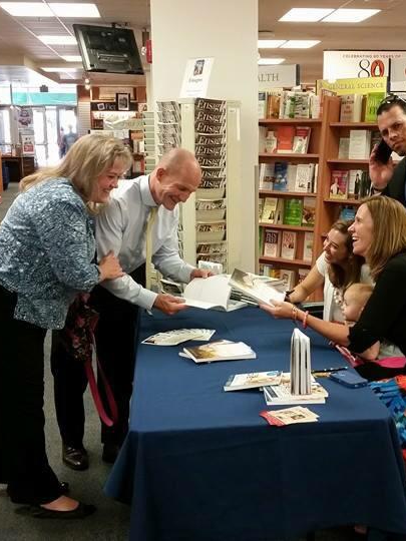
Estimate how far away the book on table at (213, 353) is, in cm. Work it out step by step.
Edges: (179, 355), (252, 348)
Actual span ≈ 25.4 cm
Span in pixels = √((252 - 179)² + (355 - 348)²) = 73 px
Focal length ≈ 740 px
Distance = focal length · actual span / span in pixels = 740 · 25.4 / 73 = 257.5 cm
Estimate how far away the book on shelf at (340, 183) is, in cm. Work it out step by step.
Edges: (340, 170), (338, 198)
Actual span ≈ 25.8 cm
Span in pixels = √((340 - 338)² + (198 - 170)²) = 28 px
Distance = focal length · actual span / span in pixels = 740 · 25.8 / 28 = 681.9 cm
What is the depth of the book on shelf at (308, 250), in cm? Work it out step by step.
Edges: (309, 232), (307, 264)
Actual span ≈ 30.1 cm
Span in pixels = √((309 - 307)² + (264 - 232)²) = 32 px
Distance = focal length · actual span / span in pixels = 740 · 30.1 / 32 = 696.1 cm
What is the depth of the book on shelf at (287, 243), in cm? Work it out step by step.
Edges: (289, 231), (287, 259)
Actual span ≈ 26.9 cm
Span in pixels = √((289 - 287)² + (259 - 231)²) = 28 px
Distance = focal length · actual span / span in pixels = 740 · 26.9 / 28 = 710.9 cm
